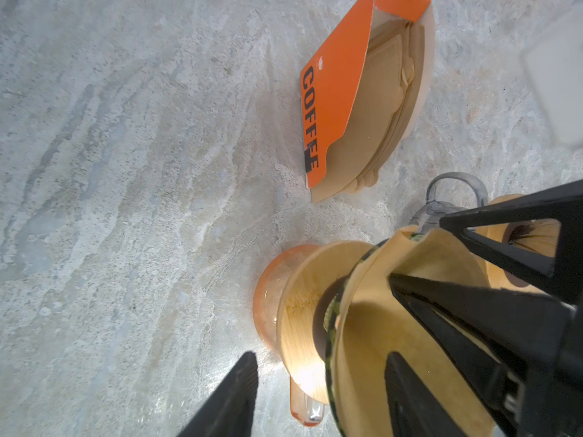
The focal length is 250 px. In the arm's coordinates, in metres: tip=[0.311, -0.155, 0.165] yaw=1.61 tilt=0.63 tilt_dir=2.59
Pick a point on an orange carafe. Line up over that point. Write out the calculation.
Orange carafe: pixel (265, 299)
Going straight down, the gripper lands at: (286, 320)
Gap right in the image ≈ 0.004 m
Gap up in the image ≈ -0.009 m, ignoring height (the point only appears above the landing spot because of the viewpoint)
Image right, in the arm's axes = (cos(yaw), sin(yaw)) = (cos(1.61), sin(1.61)) = (-0.039, 0.999)
Image up, in the arm's axes = (-sin(yaw), cos(yaw)) = (-0.999, -0.039)
Move = gap right × image right + gap up × image up = 0.004 × (-0.039, 0.999) + (-0.009) × (-0.999, -0.039) = (0.009, 0.004) m
New position = tip + move = (0.311, -0.155) + (0.009, 0.004) = (0.320, -0.151) m
Distance to move = √(0.009² + 0.004²) = 0.010 m
Lined up before moving (within 0.02 m)? 0.010 < 0.02, so yes
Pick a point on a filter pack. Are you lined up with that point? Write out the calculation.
Filter pack: pixel (335, 95)
Going straight down, the gripper lands at: (286, 320)
Gap right in the image ≈ 0.047 m
Gap up in the image ≈ 0.150 m
Image right, in the arm's axes = (cos(yaw), sin(yaw)) = (cos(1.61), sin(1.61)) = (-0.039, 0.999)
Image up, in the arm's axes = (-sin(yaw), cos(yaw)) = (-0.999, -0.039)
Move = gap right × image right + gap up × image up = 0.047 × (-0.039, 0.999) + 0.150 × (-0.999, -0.039) = (-0.152, 0.041) m
New position = tip + move = (0.311, -0.155) + (-0.152, 0.041) = (0.159, -0.114) m
Distance to move = √((-0.152)² + 0.041²) = 0.157 m
Lined up (within 0.02 m)? 0.157 ≥ 0.02, so no
